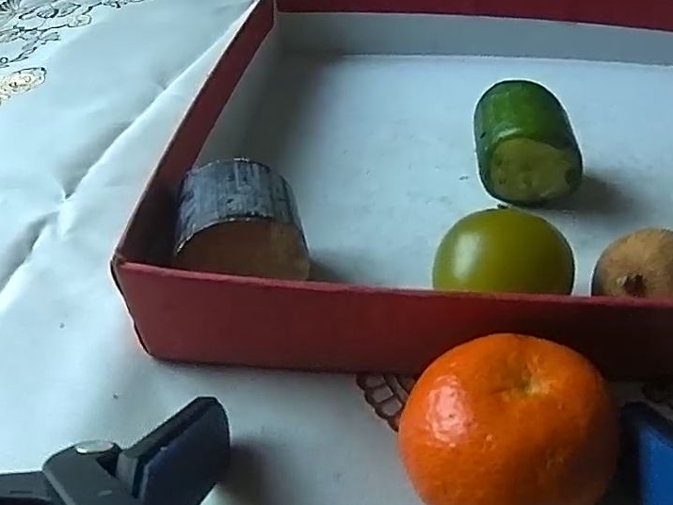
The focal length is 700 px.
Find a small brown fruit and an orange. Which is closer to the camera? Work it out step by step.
Small brown fruit: pixel (649, 262), depth ~ 17.0 cm
Orange: pixel (508, 424), depth ~ 12.5 cm
Compare the depths: 12.5 < 17.0
Closer to the camera: orange
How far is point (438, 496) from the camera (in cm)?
12.8
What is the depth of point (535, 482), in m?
0.123
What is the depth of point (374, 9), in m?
0.300
